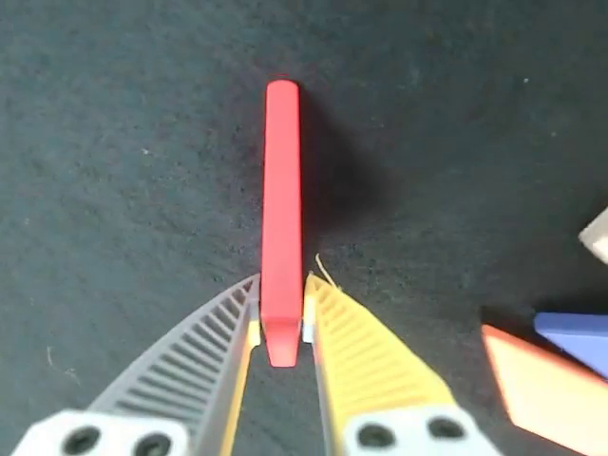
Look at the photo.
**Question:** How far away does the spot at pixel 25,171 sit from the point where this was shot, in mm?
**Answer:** 143 mm

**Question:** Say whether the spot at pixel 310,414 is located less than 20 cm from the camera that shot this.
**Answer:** yes

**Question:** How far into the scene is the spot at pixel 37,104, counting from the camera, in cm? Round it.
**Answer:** 13 cm

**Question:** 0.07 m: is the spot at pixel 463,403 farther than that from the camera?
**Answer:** yes

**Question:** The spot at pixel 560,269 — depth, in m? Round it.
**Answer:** 0.13 m

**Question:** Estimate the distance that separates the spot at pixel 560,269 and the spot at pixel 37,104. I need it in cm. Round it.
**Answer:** 17 cm

